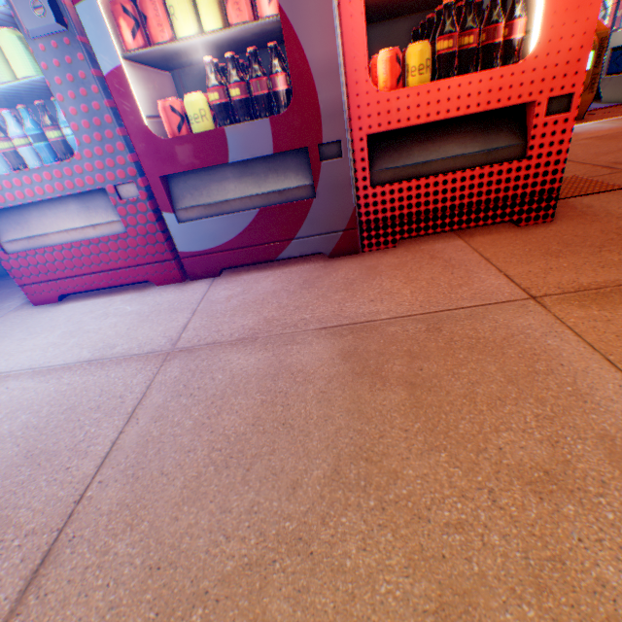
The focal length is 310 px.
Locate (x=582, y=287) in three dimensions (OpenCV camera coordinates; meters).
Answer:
(1.08, -0.09, 1.24)

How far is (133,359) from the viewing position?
1.37 m

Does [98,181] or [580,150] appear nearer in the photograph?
[98,181]

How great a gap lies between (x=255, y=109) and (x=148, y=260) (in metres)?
1.10

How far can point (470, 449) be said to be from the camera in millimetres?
766

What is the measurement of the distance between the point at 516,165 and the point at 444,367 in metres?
1.33

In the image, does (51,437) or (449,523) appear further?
(51,437)

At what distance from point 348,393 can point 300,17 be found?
158 cm

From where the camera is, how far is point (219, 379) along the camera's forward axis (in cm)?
116

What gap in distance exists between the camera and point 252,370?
1.16m

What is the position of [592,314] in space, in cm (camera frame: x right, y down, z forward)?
(99, 1, 109)

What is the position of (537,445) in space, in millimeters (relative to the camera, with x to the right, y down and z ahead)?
(544, 322, 745)

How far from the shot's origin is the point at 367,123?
156 cm

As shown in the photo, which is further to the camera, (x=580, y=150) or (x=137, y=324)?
(x=580, y=150)

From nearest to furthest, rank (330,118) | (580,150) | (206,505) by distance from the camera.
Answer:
(206,505) → (330,118) → (580,150)

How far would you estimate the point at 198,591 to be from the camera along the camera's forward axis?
2.04 feet

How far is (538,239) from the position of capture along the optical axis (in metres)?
1.65

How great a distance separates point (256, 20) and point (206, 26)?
0.29m

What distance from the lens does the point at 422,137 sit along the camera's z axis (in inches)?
65.0

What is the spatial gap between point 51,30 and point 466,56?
6.23 ft

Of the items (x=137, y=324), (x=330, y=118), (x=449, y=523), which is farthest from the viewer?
(x=137, y=324)

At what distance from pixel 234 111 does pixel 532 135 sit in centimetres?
156

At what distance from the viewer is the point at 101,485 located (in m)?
0.87
